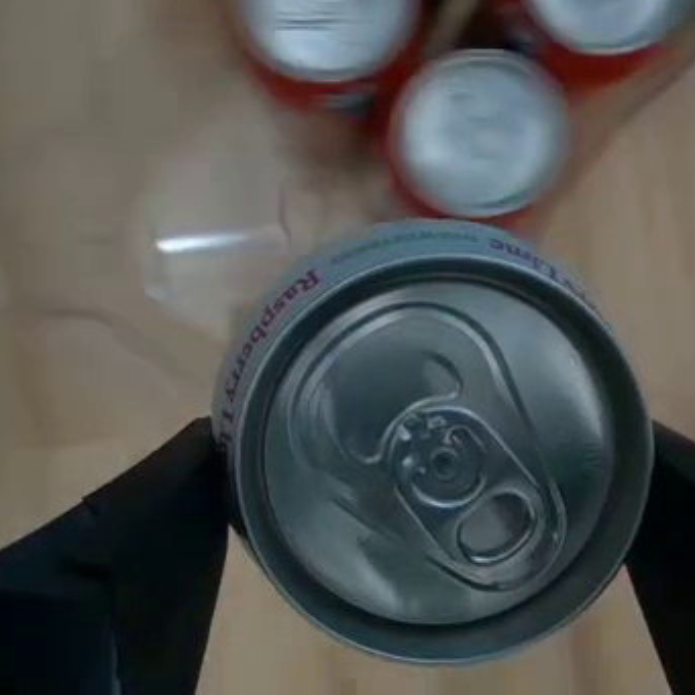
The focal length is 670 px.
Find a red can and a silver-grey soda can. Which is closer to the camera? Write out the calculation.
Red can: pixel (329, 13), depth ≈ 20.8 cm
Silver-grey soda can: pixel (433, 418), depth ≈ 8.6 cm
Compare the depths: 8.6 < 20.8
Answer: silver-grey soda can
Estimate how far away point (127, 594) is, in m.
0.063
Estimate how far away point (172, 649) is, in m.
0.076
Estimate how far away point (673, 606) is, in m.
0.082
